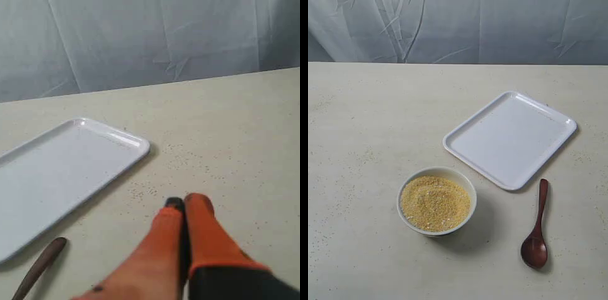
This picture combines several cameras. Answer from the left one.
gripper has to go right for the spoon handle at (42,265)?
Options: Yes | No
No
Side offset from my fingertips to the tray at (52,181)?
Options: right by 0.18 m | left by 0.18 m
left by 0.18 m
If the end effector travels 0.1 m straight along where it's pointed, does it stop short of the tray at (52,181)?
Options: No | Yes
Yes
